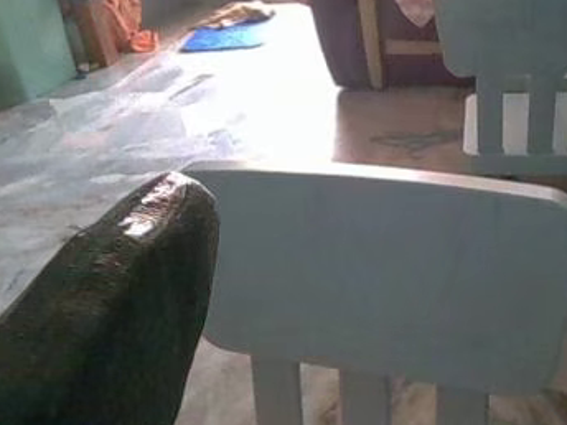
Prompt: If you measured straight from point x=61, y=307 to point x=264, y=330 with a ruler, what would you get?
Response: about 58.7 cm

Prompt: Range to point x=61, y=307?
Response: about 7.0 cm

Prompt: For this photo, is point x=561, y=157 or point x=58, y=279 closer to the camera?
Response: point x=58, y=279

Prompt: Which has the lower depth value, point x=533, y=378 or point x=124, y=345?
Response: point x=124, y=345

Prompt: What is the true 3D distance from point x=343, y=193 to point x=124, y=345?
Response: about 49.5 cm

